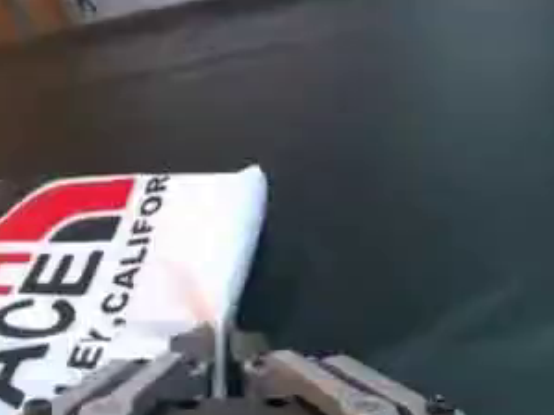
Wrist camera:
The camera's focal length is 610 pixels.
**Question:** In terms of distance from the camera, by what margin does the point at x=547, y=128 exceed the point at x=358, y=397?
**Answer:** The point at x=547, y=128 sits 6.5 inches further back.

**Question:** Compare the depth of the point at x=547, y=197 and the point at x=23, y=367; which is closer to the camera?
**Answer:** Should be the point at x=23, y=367.

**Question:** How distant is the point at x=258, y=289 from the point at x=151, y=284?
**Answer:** My estimate is 1.9 inches.

